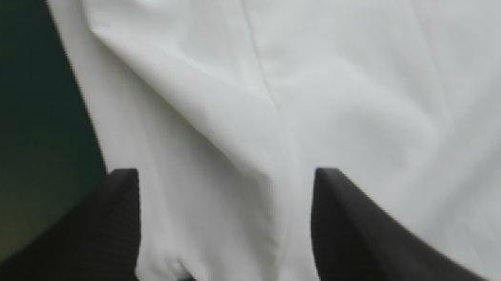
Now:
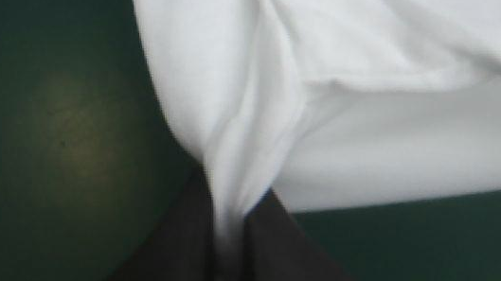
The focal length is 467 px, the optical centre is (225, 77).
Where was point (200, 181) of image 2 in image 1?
on the gripper
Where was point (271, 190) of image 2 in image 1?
on the gripper
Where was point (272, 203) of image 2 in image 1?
on the gripper
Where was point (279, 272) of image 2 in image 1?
on the gripper
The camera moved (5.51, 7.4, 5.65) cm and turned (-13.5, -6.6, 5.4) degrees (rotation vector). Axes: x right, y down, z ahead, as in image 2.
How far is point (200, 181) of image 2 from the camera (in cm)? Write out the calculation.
Match in image 1: it moves with the camera, so can't triangulate
Depth by eye: about 10.6 cm
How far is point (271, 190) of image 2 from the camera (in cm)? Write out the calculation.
Match in image 1: it moves with the camera, so can't triangulate
Depth by eye: about 10.2 cm
